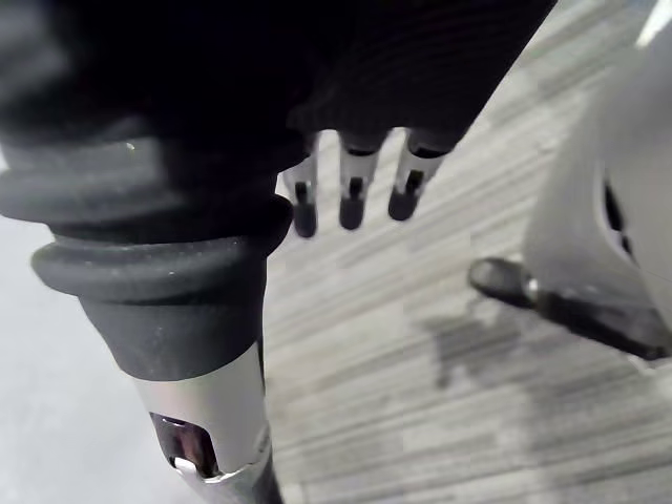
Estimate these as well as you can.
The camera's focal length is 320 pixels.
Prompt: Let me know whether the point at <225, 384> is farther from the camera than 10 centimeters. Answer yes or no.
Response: no

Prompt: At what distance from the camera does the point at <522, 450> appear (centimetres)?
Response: 47

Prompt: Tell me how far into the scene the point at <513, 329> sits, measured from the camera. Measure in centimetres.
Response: 50

